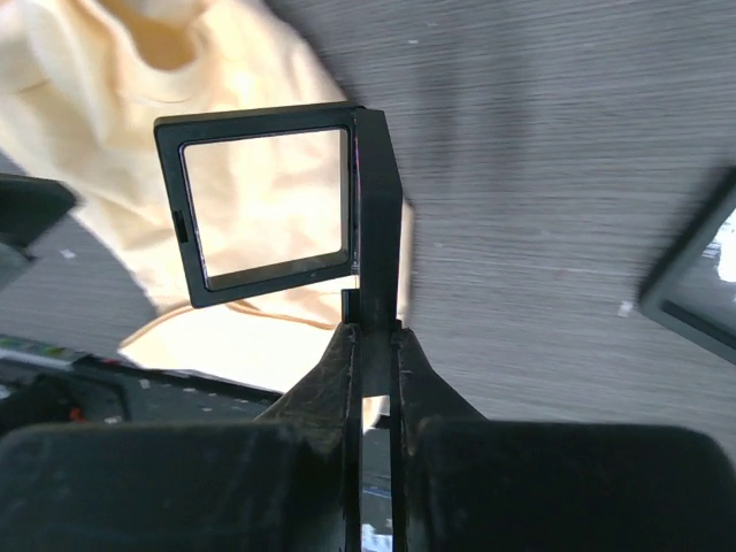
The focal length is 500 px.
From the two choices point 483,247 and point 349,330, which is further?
point 483,247

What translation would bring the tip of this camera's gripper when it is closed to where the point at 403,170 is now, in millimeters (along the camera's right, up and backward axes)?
(15, 73, -112)

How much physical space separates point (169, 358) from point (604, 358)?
1.012 ft

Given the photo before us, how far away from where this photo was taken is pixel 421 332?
11.70 inches

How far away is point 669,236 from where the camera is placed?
0.216 m

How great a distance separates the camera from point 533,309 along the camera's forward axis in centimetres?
26.0

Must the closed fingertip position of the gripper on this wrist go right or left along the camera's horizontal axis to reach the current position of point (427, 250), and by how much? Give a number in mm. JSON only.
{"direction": "right", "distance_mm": 29}

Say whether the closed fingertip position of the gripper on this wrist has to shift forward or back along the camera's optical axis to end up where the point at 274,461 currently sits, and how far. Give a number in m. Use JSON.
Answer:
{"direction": "back", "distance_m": 0.117}

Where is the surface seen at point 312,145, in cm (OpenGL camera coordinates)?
(-3.0, 7.0, -26.8)

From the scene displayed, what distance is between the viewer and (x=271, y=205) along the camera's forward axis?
0.288 m

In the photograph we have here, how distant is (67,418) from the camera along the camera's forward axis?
494 mm

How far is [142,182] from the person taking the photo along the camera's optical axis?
13.02 inches

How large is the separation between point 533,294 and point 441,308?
53 mm

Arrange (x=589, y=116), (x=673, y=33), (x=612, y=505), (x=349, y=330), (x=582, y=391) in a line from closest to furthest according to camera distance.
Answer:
(x=612, y=505), (x=349, y=330), (x=673, y=33), (x=589, y=116), (x=582, y=391)

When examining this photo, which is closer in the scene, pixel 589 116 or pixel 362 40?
pixel 589 116

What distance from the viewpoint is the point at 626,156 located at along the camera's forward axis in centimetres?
21.2

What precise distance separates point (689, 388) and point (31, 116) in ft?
1.398

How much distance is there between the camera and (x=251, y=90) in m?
0.275

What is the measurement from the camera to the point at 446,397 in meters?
0.088

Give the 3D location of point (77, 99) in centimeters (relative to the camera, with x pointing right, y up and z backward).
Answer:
(-14.3, 8.7, -25.0)

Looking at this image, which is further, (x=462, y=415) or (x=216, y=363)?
(x=216, y=363)

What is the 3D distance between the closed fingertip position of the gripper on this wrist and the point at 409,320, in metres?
0.150

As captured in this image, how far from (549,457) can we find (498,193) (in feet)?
0.736

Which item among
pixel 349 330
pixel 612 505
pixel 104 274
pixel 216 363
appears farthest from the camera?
pixel 104 274

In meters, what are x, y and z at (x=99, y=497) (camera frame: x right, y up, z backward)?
(-0.017, -0.014, -0.032)

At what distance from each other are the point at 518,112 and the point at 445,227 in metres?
0.068

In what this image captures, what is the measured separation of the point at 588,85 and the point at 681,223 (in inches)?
2.88
